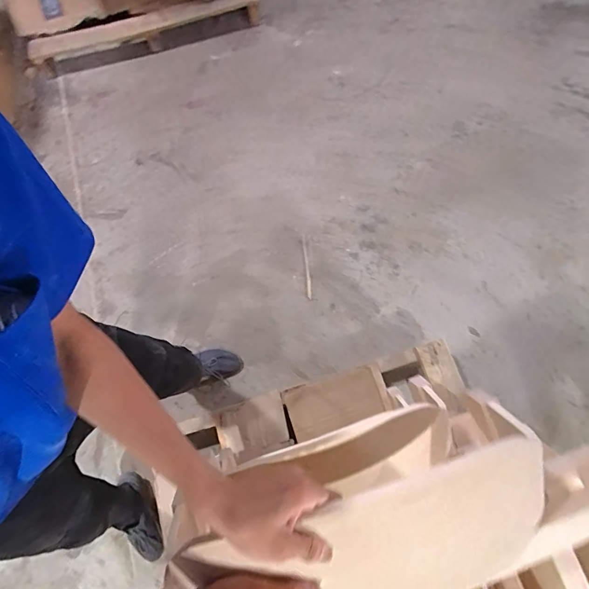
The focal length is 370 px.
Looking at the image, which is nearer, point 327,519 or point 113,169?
point 327,519

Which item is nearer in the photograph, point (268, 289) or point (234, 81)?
point (268, 289)

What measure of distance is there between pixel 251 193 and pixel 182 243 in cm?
35.2

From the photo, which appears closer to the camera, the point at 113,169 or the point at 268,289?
the point at 268,289

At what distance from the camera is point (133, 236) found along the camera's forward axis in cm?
147.7

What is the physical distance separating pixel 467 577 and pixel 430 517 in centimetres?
13.4

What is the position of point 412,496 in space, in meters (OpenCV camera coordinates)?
(0.108, 0.185, 0.339)

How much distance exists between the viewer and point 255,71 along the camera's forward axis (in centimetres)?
168.3

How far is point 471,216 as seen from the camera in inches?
55.58

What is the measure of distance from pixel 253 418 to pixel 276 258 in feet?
1.952

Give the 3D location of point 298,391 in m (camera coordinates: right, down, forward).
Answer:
(0.014, 0.312, 1.194)

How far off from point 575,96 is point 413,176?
87.9cm

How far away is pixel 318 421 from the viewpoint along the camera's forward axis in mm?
1149

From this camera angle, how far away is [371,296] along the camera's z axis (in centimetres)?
138.1

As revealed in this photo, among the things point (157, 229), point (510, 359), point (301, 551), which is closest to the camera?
point (301, 551)

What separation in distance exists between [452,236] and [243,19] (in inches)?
53.51

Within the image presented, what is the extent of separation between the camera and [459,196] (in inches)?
56.83

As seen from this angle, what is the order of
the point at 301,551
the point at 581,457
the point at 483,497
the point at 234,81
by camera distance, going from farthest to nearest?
1. the point at 234,81
2. the point at 581,457
3. the point at 483,497
4. the point at 301,551

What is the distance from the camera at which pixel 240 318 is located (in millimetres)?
1358

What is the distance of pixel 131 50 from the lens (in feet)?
5.543

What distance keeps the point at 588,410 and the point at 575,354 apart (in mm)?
195

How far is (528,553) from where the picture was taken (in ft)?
1.403

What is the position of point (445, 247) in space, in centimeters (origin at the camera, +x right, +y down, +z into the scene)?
(57.2, -17.9, 140.4)
